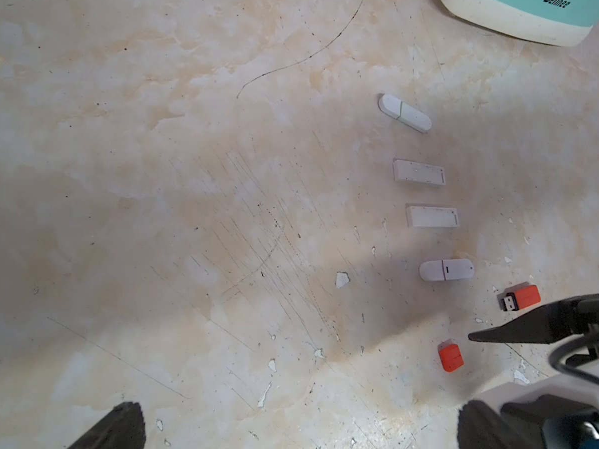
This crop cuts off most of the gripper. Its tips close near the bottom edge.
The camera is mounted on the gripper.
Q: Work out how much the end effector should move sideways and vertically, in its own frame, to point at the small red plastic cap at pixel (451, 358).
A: Right 129 millimeters; down 126 millimeters.
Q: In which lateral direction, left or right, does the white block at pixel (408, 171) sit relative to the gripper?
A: Right.
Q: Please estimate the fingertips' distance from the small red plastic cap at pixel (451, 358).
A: Approx. 231 millimeters.
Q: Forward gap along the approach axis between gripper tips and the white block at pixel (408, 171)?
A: Approx. 238 millimeters.
